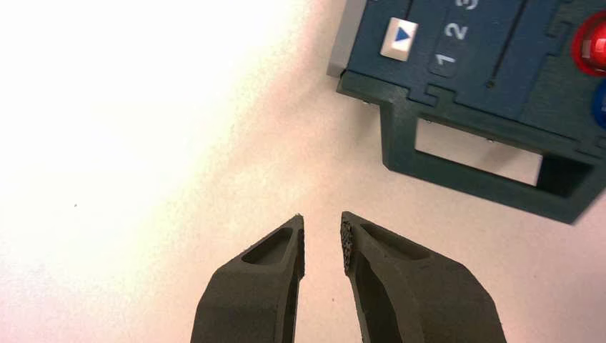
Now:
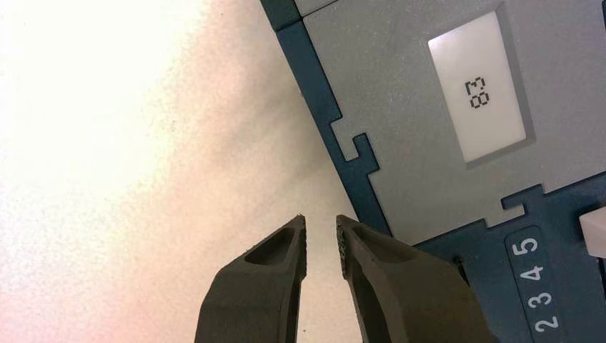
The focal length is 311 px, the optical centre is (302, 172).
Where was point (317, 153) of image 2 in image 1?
[348, 148]
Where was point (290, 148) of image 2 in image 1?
[327, 144]
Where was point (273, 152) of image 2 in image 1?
[314, 147]
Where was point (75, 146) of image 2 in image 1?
[165, 144]
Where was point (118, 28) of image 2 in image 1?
[203, 57]
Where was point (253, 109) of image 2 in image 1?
[299, 114]
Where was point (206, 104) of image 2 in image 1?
[264, 111]
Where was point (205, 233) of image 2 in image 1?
[259, 213]
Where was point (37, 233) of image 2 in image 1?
[131, 213]
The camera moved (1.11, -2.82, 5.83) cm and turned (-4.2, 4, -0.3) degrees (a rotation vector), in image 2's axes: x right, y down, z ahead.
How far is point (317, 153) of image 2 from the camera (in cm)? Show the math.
In image 1: (348, 148)
Lens distortion: small
With the camera's turn undone = (348, 148) rotated by (4.2, -4, 0.3) degrees = (326, 125)
Shift in y = 125 − 153 = -28 px
Pixels from centre = 125 − 172 = -47 px
Depth = (focal length × move down − pixels from centre × move ahead) ÷ shift = (311 × (-2.82) − (-47) × 5.83) ÷ (-28) = (-877.02 − (-274.01)) ÷ (-28) = -603.01 ÷ (-28) = 21.5 cm
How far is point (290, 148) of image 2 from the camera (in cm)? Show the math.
In image 1: (327, 144)
Lens distortion: small
With the camera's turn undone = (327, 144) rotated by (4.2, -4, 0.3) degrees = (306, 121)
Shift in y = 121 − 148 = -27 px
Pixels from centre = 121 − 172 = -51 px
Depth = (focal length × move down − pixels from centre × move ahead) ÷ shift = (311 × (-2.82) − (-51) × 5.83) ÷ (-27) = (-877.02 − (-297.33)) ÷ (-27) = -579.69 ÷ (-27) = 21.5 cm
